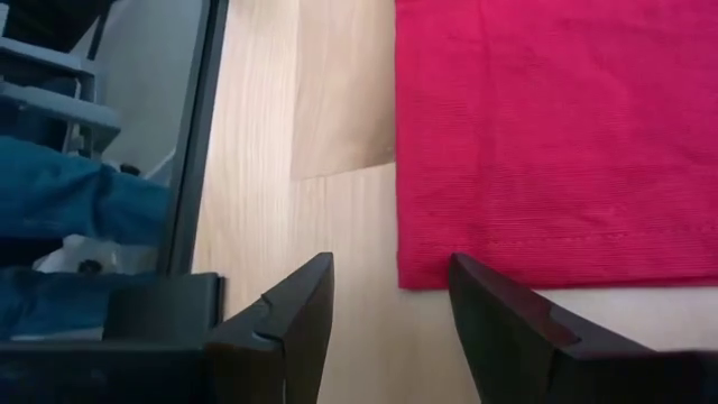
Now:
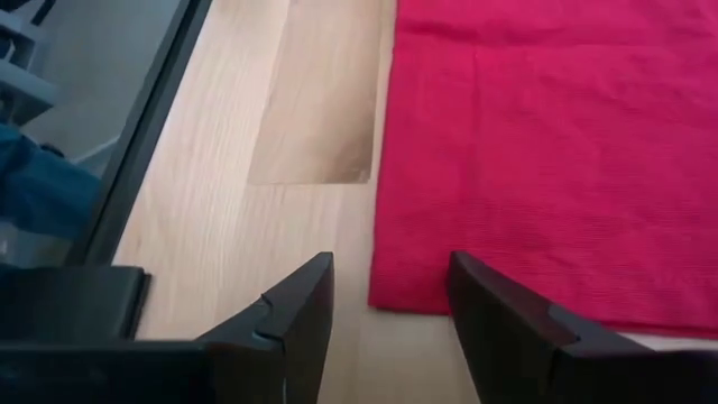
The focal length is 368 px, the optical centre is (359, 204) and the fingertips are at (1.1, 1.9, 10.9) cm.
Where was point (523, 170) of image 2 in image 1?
[544, 127]
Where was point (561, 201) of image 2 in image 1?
[588, 155]
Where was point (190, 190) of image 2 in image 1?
[242, 194]
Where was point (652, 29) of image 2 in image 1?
out of view
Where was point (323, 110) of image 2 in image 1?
[349, 95]
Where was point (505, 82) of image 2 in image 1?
[516, 34]
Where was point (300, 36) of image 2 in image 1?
[314, 24]
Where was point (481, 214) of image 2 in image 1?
[502, 183]
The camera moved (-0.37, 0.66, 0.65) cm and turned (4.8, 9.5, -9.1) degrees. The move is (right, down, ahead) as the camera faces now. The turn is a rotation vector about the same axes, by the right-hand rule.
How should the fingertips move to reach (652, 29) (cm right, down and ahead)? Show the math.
Match in image 1: out of view, so can't triangulate
Depth ≈ 13.8 cm
Right of the camera ≈ 11.2 cm
Down from the camera ≈ -6.6 cm
Offset = (right, down, depth) − fingertips = (11.2, -6.6, 13.8) − (1.1, 1.9, 10.9) = (10.1, -8.5, 2.9) cm
If I closed now, would that point be between the fingertips? no
